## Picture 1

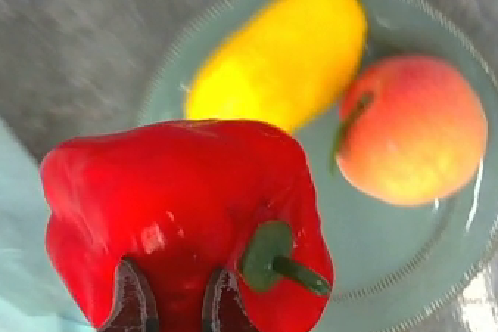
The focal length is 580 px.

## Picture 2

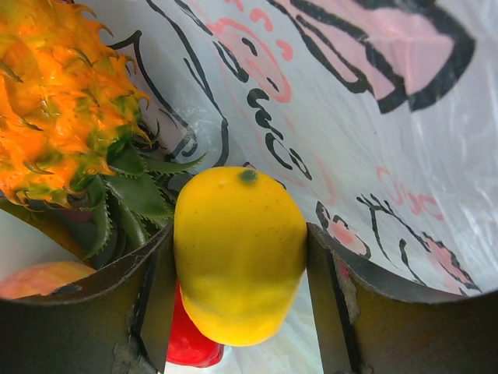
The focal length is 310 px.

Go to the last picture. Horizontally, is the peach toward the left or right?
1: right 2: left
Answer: 2
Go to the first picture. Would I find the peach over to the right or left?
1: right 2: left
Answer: 1
